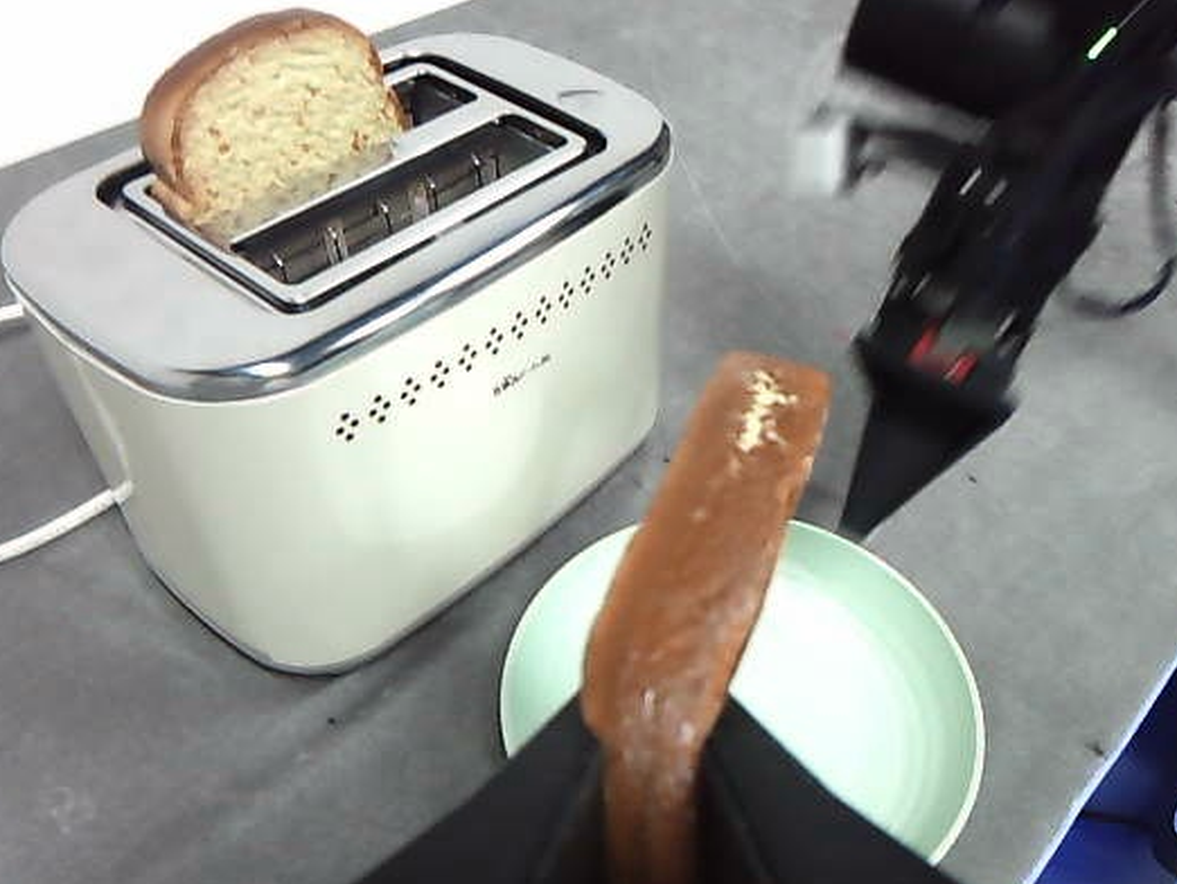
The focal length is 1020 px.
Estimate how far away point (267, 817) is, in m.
0.410
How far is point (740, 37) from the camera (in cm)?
91.2
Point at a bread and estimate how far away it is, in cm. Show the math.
Location: (280, 109)
Endpoints: (156, 171), (377, 58)
Size in the image = √((377 - 156)² + (171 - 58)²) = 248 px
Physical size ≈ 9.7 cm
Depth = focal length · physical size / size in the image = 1020 · 9.7 / 248 = 39.9 cm
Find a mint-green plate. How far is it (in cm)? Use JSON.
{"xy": [855, 677], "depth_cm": 44.2}
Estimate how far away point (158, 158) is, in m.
0.364
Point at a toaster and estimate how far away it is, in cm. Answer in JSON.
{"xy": [341, 407], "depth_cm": 33.9}
